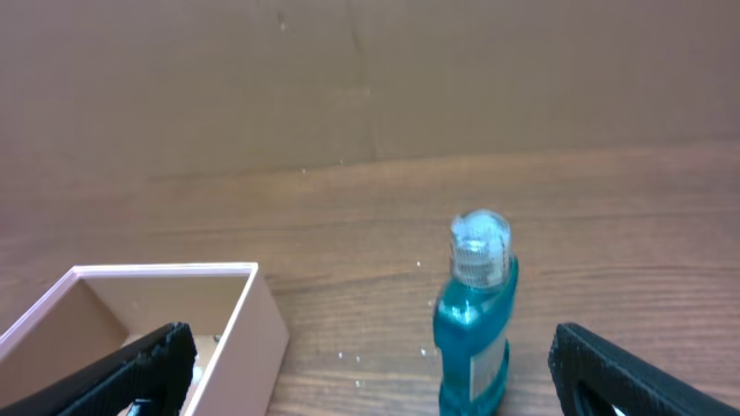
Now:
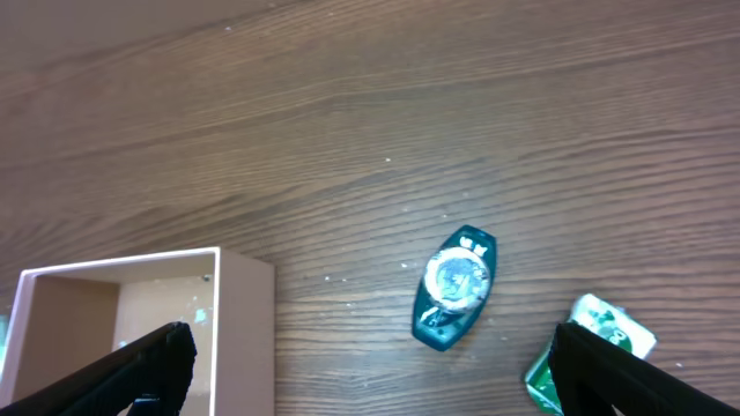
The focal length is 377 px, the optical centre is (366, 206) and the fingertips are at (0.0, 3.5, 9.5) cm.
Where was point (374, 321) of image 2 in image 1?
[382, 404]
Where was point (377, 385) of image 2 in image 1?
out of view
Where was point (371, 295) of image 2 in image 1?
[384, 376]
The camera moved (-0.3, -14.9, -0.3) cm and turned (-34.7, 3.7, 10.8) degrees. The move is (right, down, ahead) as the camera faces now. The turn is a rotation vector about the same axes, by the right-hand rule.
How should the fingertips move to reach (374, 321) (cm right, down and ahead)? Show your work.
Same point in image 1: (382, 404)
Lens distortion: small
Corrected for the turn = (382, 404) rotated by (34.7, -3.7, -10.8) degrees = (369, 157)
Shift in y = 157 − 321 = -164 px
Pixels from centre = 157 − 206 = -49 px
Depth = (focal length × move down − pixels from centre × move ahead) ÷ shift = (377 × (-14.9) − (-49) × (-0.3)) ÷ (-164) = (-5617.3 − 14.7) ÷ (-164) = -5632 ÷ (-164) = 34.3 cm
Right of the camera = (x − centre x) × depth ÷ focal length = (374 − 366) × 34.3 ÷ 377 = 0.7 cm
Down from the camera = (y − centre y) × depth ÷ focal length = (321 − 206) × 34.3 ÷ 377 = 10.5 cm
Offset = (right, down, depth) − fingertips = (0.7, 10.5, 34.3) − (0.0, 3.5, 9.5) = (0.7, 7.0, 24.8) cm
Would closing now pinch that exact spot? no
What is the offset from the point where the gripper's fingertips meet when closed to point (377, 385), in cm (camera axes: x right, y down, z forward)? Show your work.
Same point in image 1: out of view, so can't triangulate
Depth by eye ≈ 33.1 cm
Right of the camera ≈ 1.0 cm
Down from the camera ≈ 15.9 cm
Offset = (right, down, depth) − fingertips = (1.0, 15.9, 33.1) − (0.0, 3.5, 9.5) = (1.0, 12.4, 23.6) cm
Would closing now pinch that exact spot? no
